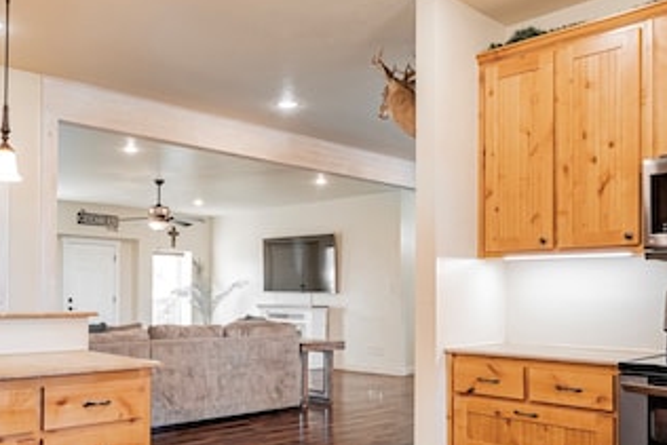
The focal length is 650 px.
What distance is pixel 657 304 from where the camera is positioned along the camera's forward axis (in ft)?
11.2

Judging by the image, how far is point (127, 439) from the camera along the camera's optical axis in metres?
2.43

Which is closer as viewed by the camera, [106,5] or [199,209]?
[106,5]

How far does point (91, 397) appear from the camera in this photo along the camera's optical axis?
7.64ft

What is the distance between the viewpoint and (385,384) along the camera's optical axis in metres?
8.40

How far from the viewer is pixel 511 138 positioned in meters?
3.63

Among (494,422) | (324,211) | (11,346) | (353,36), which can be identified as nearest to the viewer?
(11,346)

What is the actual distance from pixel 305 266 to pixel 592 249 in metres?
7.24

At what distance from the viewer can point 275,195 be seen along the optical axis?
9.64m

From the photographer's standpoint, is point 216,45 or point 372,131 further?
point 372,131

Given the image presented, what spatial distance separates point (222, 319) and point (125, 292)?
1925mm

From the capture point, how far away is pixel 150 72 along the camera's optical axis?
183 inches

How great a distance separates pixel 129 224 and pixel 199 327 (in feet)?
17.6

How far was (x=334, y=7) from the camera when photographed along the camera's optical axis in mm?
3750

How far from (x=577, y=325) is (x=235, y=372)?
327 centimetres

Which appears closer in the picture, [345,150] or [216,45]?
[216,45]

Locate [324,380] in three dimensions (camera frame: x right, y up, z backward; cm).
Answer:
(-13, -183, -735)

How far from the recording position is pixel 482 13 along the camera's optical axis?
12.9ft

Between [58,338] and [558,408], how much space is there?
2323 mm

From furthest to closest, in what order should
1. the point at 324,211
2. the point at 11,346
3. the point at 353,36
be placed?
the point at 324,211
the point at 353,36
the point at 11,346

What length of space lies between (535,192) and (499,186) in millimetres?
202

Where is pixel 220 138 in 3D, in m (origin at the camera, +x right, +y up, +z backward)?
(-1.05, 0.76, -5.90)

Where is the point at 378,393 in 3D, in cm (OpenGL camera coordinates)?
(51, -204, -768)
